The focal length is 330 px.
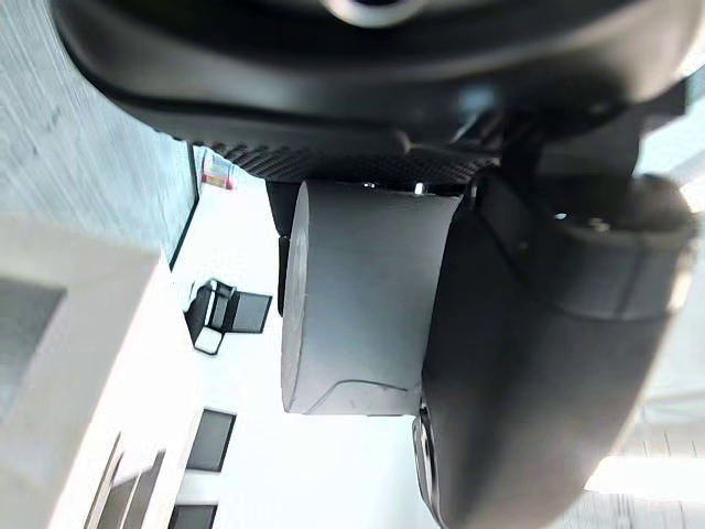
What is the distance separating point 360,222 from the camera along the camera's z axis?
7.9 cm

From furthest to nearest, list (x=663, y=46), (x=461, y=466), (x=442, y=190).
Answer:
(x=442, y=190) > (x=461, y=466) > (x=663, y=46)

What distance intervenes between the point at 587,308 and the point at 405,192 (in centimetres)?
6.4

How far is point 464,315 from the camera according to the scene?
2.32 inches

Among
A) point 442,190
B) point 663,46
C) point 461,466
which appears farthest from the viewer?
point 442,190

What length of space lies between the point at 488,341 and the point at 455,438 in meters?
0.023

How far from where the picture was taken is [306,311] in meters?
0.073

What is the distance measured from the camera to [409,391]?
0.078 m

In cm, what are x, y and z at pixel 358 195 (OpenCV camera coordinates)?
(-0.2, -2.3, 8.4)

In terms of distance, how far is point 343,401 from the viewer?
0.079 metres

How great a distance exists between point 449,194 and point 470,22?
6.7 cm

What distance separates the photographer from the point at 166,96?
46 millimetres

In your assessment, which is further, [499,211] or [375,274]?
[375,274]

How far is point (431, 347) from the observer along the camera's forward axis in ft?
0.237

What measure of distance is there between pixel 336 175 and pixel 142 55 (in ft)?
0.175

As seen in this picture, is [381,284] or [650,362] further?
[381,284]

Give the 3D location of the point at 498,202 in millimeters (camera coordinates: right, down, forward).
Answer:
(19, -12, 49)

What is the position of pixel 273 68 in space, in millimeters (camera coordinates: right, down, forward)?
(-12, -27, 41)

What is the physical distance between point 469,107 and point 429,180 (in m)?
0.045

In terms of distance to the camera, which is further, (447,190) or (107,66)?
(447,190)

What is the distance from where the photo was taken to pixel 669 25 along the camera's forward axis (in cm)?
3.5

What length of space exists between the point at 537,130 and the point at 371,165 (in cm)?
4.3

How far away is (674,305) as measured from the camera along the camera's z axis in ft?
0.134
